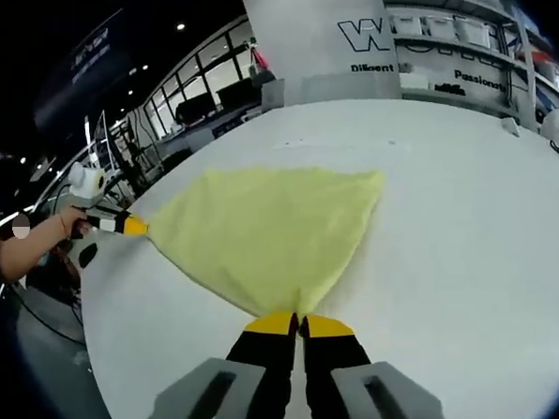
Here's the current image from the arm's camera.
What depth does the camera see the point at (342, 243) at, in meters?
Its depth is about 0.157 m.
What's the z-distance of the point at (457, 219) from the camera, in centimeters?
14.4 cm from the camera.
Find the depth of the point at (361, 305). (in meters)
Close to 0.124 m.
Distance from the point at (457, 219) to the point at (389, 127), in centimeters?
approx 32.9 cm
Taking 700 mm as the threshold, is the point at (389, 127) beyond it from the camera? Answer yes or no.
No.
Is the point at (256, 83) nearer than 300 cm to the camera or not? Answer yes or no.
Yes.
